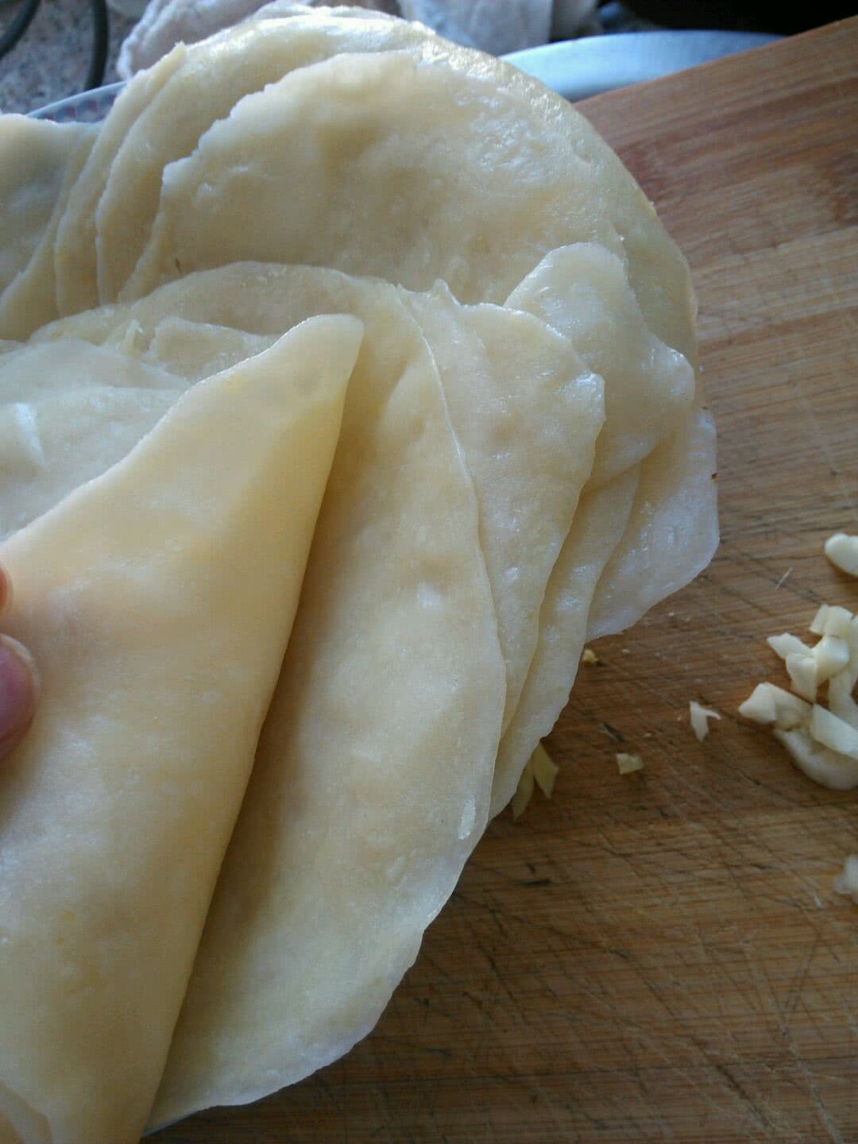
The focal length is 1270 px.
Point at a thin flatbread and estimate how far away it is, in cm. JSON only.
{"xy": [351, 727], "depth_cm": 21.4}
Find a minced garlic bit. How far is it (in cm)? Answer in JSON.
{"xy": [535, 776], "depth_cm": 26.6}
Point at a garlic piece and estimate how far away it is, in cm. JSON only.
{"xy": [776, 707], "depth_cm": 26.3}
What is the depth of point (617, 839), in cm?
26.0
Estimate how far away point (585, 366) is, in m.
0.212
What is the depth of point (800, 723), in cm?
26.2
